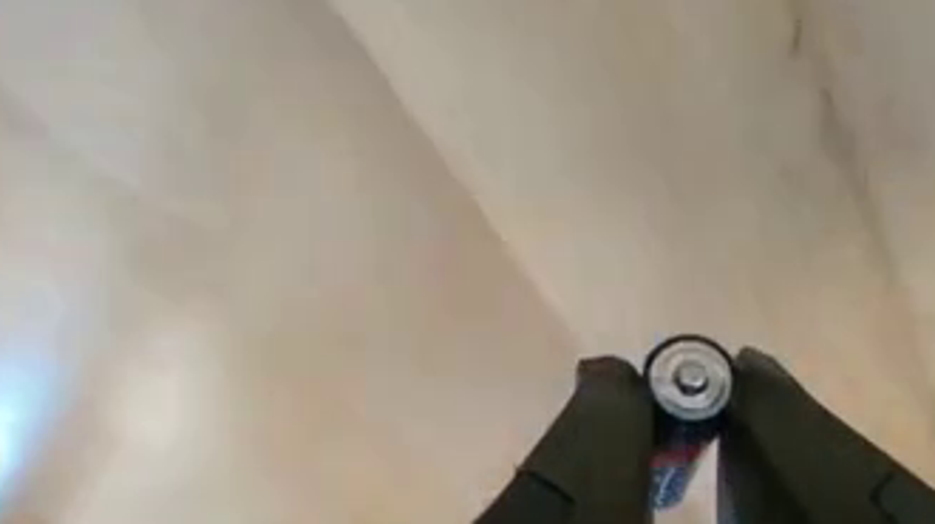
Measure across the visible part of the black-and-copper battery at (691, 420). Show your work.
Real size ~ 1.5 cm
Opposite edges: (686, 335), (694, 471)
Size in the image = sqrt((694 - 686)**2 + (471 - 335)**2) = 136 px
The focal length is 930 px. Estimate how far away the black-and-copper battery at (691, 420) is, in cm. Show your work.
Distance = focal length * real size / size in the image = 930 * 1.5 / 136 = 10.3 cm
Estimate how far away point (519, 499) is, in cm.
7.0
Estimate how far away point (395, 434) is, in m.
0.162
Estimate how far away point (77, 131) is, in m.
0.116
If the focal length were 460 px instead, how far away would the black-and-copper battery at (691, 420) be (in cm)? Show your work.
Distance = focal length * real size / size in the image = 460 * 1.5 / 136 = 5.1 cm
